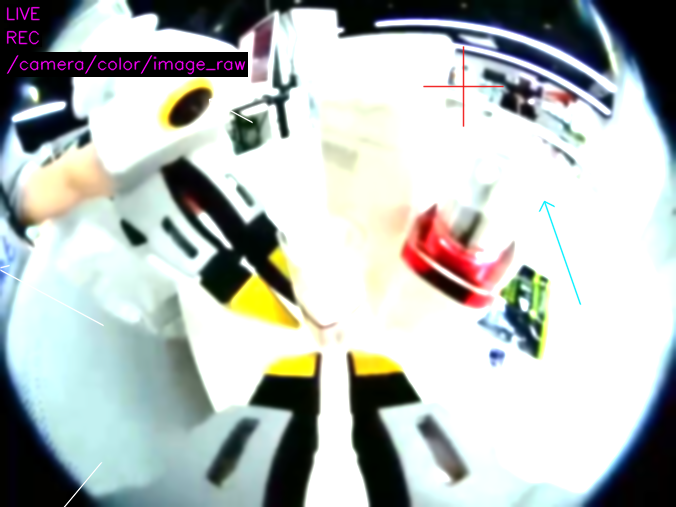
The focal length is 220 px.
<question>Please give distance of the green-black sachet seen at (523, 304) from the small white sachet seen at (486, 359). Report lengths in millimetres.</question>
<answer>81 mm.</answer>
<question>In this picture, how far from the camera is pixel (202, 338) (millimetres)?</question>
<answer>170 mm.</answer>
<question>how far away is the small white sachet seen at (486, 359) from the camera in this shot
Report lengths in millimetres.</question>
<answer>139 mm.</answer>
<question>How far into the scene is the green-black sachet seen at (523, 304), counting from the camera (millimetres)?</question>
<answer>165 mm.</answer>
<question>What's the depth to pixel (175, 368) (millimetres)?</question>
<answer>151 mm.</answer>
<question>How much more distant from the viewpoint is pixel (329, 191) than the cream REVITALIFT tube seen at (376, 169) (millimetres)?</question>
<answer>26 mm.</answer>
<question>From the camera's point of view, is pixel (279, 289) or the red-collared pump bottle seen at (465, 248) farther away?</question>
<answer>Pixel (279, 289).</answer>
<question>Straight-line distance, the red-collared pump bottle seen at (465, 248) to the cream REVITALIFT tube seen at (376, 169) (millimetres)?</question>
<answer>38 mm.</answer>
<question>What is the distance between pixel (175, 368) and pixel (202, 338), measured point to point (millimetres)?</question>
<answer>46 mm.</answer>
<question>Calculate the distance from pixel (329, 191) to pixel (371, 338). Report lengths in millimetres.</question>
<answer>124 mm.</answer>
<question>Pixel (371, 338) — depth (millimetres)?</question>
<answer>167 mm.</answer>
